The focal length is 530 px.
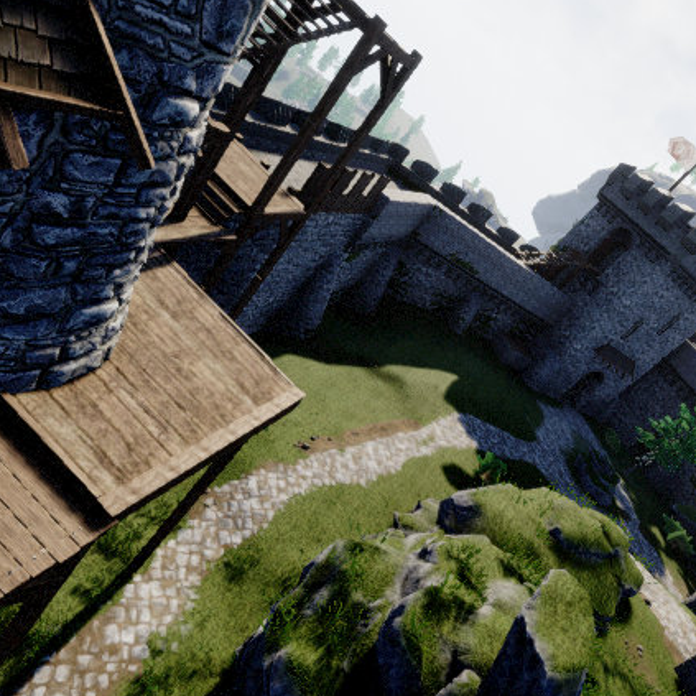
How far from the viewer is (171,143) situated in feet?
22.9

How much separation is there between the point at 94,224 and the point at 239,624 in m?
10.6

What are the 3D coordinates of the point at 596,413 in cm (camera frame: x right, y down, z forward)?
(2336, 616, 4686)

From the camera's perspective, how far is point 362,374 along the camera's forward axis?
29222 millimetres

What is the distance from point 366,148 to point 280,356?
13.2 metres

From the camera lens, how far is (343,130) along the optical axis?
27013 mm

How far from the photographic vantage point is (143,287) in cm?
1122

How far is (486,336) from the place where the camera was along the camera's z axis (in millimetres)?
42720

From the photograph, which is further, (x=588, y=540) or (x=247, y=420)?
(x=588, y=540)

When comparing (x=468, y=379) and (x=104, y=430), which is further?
(x=468, y=379)

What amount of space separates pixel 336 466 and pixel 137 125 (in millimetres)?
15926

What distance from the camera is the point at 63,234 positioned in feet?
22.2

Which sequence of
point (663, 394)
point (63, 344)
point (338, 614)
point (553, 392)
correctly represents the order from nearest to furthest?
point (63, 344) < point (338, 614) < point (553, 392) < point (663, 394)

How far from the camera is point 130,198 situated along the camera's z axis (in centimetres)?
716

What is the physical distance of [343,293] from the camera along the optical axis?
35.1 metres

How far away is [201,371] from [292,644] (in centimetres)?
568

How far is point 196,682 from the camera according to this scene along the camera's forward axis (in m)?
11.8

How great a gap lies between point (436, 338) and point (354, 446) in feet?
56.4

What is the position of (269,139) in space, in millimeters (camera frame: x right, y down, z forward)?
(-3097, -8544, 22276)

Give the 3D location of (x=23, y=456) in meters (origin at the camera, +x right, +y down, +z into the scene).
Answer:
(-4.22, 1.44, 7.43)

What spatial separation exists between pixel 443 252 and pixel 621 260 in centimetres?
1532

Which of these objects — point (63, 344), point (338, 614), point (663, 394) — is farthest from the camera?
point (663, 394)

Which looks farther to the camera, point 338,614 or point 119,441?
point 338,614
